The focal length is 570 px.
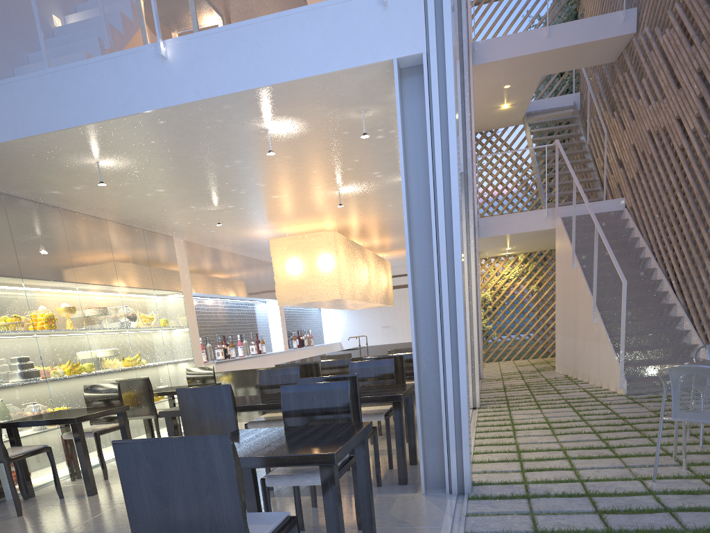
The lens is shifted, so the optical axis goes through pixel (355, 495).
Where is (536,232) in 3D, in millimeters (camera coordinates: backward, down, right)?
(-5130, -2365, 1630)

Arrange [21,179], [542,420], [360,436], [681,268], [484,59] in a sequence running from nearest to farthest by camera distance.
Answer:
[360,436] → [21,179] → [542,420] → [681,268] → [484,59]

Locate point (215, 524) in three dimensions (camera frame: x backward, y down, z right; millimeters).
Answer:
(-849, 42, -208)

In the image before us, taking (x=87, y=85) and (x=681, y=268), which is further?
(x=681, y=268)

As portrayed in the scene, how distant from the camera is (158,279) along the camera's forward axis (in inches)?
137

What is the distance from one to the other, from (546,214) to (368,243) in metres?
1.58

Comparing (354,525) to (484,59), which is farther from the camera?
(484,59)

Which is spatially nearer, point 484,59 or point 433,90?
point 433,90

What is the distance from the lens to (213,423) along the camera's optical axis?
1845mm

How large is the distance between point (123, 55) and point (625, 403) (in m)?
2.81

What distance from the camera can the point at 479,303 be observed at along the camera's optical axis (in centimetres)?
511

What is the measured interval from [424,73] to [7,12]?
213 centimetres

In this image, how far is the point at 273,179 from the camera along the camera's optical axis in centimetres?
258

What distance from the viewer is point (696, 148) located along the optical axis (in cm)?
355

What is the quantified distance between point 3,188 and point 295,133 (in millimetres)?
1254

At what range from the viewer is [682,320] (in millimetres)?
3807

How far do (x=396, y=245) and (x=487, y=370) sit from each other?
1.75m

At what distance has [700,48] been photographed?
11.2ft

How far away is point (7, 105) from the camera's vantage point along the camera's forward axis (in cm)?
180

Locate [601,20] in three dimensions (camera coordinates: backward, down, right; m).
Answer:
(-4.48, -3.73, 1.93)

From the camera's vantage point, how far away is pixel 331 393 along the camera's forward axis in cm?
150

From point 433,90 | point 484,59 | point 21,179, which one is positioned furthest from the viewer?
point 484,59

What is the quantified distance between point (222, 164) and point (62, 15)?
1425 mm
